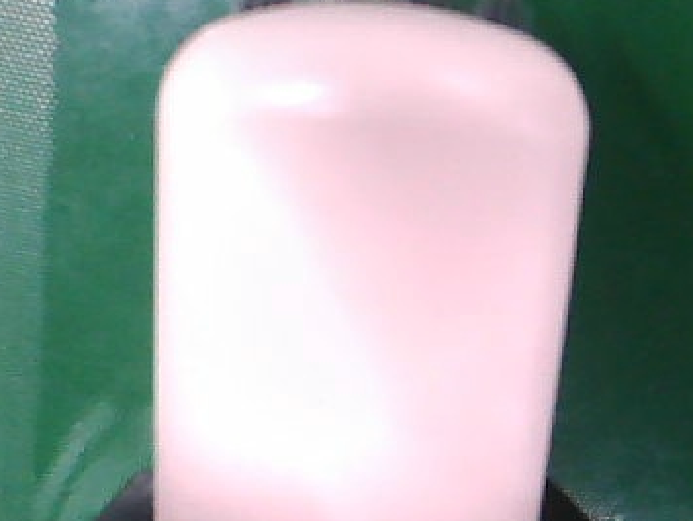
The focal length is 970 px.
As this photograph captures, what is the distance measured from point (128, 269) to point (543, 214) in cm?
11.5

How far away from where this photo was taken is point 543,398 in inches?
4.13

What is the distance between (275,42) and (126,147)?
0.098m

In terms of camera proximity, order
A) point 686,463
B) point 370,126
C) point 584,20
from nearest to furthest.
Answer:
point 370,126 < point 584,20 < point 686,463

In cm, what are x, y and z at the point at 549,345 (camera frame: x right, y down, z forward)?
(2.2, 0.9, 10.4)

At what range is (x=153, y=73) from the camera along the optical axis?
17.9 centimetres

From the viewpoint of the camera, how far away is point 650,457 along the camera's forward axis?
198 mm

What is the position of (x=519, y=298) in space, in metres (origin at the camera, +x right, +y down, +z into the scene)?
(0.018, 0.004, 0.099)

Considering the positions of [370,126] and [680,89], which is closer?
[370,126]

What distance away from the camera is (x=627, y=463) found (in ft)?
0.653

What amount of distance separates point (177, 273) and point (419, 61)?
33 millimetres

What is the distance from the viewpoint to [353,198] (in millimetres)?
92

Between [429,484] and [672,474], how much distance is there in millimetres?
117

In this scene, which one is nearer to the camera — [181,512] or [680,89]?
[181,512]

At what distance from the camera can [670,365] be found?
19.1cm

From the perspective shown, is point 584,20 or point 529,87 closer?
point 529,87

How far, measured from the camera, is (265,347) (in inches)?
3.79

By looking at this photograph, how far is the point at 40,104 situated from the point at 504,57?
11.5cm

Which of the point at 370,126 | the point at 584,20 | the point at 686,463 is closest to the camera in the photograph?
the point at 370,126

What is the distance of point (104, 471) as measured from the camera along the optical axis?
212 mm

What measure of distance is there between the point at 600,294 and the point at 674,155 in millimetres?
29

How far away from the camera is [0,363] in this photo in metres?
0.204

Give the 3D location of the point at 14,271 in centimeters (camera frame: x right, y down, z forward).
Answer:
(-6.7, 0.2, 19.7)
